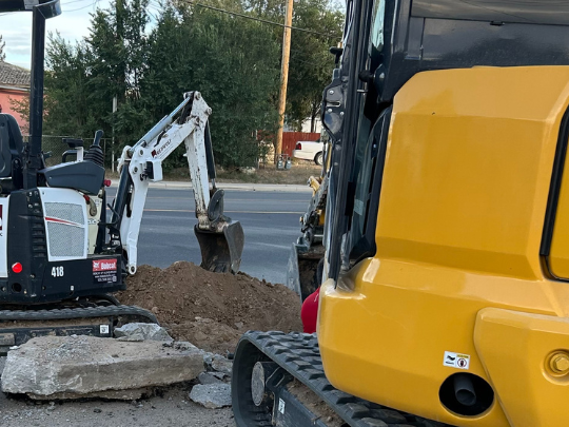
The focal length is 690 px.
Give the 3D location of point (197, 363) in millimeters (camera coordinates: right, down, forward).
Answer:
(-601, 1032, 4748)

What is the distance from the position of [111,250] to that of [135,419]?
207 cm

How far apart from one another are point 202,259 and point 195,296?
773 millimetres

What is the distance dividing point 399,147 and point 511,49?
0.56m

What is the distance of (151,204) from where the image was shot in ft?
53.4

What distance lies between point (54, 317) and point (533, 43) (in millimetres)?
4211

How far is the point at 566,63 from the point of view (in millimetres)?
2466

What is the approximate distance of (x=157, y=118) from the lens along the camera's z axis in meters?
25.4

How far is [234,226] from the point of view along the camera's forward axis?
7107mm

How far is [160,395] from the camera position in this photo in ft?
15.7

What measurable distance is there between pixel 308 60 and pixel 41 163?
34.1m

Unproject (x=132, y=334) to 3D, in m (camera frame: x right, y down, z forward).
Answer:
(-1.13, 0.90, 5.07)

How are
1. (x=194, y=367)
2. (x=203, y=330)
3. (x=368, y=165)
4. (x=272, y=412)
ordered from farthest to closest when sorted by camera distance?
(x=203, y=330) → (x=194, y=367) → (x=272, y=412) → (x=368, y=165)

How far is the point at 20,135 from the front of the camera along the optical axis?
17.1ft

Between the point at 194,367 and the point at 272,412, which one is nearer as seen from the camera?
the point at 272,412

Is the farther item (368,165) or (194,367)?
(194,367)

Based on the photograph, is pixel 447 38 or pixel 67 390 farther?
pixel 67 390

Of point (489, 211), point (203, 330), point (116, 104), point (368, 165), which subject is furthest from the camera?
point (116, 104)

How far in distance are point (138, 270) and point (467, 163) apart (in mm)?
5043

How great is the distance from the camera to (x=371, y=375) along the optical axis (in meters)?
2.42

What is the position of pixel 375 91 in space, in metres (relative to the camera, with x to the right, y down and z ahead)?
(0.35, -0.47, 2.65)

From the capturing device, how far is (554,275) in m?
2.15

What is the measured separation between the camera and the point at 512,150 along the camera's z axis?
217cm
